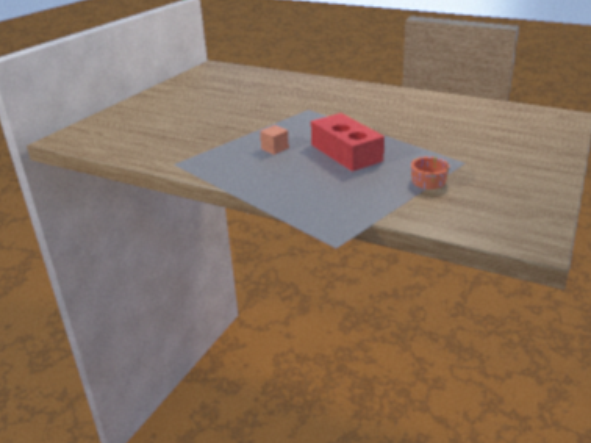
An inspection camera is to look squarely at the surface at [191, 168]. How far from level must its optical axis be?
approx. 90 deg
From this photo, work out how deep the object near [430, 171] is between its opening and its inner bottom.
approx. 2.4 centimetres
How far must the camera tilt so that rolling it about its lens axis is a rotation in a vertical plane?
approx. 33 deg
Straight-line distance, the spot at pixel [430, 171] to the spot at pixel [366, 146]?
approx. 10.2 centimetres
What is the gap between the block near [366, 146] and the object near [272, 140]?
approx. 3.8 centimetres
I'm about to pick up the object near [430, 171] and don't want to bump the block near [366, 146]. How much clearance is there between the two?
approx. 6.2 centimetres
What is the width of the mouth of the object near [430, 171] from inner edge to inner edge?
approx. 4.6 centimetres
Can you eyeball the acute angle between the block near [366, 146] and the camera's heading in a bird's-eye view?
approx. 29 deg
